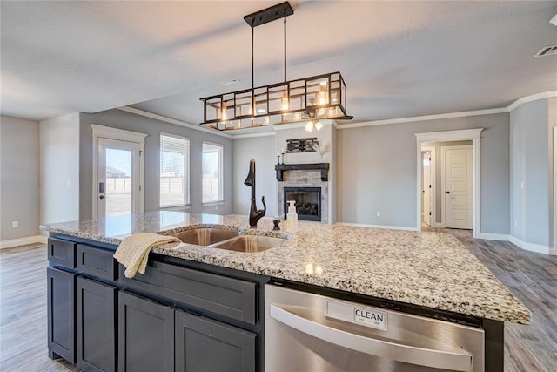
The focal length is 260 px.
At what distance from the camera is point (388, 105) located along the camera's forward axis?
479cm

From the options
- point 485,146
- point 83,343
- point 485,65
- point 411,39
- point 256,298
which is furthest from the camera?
point 485,146

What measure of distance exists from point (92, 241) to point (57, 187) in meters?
4.25

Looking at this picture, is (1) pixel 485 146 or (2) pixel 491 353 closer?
(2) pixel 491 353

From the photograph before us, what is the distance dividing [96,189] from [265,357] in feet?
15.7

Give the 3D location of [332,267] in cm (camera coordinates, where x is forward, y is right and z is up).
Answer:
(103, 21, -32)

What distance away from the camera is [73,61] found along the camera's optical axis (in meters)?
2.62

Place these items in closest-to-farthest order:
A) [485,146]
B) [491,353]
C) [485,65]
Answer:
[491,353] < [485,65] < [485,146]

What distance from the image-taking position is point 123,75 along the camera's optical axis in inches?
116

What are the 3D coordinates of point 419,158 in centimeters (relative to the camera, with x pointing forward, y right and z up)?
(557, 299, 59)

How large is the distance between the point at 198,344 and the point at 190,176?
5437mm

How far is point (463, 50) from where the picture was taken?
109 inches

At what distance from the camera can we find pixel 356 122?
19.8ft

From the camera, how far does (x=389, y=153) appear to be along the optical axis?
5.87 metres

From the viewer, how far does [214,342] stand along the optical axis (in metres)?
1.16

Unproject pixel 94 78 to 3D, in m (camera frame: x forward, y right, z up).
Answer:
(3.04, -2.14, 1.25)

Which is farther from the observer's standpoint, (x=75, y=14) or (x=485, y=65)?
(x=485, y=65)

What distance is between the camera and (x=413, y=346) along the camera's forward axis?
760 millimetres

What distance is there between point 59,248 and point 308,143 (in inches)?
193

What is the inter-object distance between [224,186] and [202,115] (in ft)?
8.08

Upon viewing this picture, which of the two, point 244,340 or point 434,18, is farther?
point 434,18

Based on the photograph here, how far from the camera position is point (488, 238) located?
5.11 m

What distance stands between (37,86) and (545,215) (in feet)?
24.7
